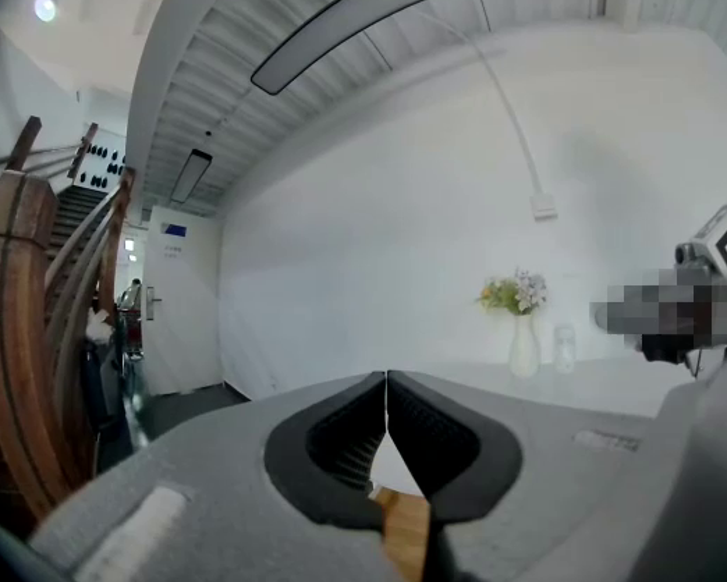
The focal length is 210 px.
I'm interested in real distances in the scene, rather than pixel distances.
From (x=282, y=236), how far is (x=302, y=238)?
274 millimetres

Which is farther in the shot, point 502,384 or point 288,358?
point 288,358

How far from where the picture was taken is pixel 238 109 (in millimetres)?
1299

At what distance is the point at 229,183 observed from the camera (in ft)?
7.976

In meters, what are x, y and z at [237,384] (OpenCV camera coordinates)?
(-1.332, 1.002, 2.026)

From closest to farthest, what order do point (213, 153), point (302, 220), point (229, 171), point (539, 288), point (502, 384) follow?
1. point (539, 288)
2. point (502, 384)
3. point (302, 220)
4. point (213, 153)
5. point (229, 171)

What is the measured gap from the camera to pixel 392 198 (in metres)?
0.988

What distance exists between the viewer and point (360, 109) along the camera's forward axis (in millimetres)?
1158

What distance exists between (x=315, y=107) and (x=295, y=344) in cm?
188.2

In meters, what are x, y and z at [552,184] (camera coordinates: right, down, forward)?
(0.723, -0.401, 0.558)

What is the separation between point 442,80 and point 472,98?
274 millimetres

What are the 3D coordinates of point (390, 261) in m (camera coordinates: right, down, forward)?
(0.128, -0.143, 0.988)

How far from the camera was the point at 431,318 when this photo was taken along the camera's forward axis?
2.840 ft

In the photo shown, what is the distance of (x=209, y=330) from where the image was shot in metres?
2.245

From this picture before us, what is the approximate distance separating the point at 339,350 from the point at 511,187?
116.0cm

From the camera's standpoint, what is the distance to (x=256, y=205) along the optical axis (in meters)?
1.880

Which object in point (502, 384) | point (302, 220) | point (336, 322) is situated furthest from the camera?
point (302, 220)

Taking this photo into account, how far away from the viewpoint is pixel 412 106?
0.918 metres

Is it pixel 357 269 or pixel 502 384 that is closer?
pixel 502 384

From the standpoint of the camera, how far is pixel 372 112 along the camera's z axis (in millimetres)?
1089

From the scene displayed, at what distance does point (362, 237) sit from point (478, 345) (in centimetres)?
76.3

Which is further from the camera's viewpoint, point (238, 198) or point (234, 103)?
point (238, 198)

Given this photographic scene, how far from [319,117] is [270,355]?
77.71 inches
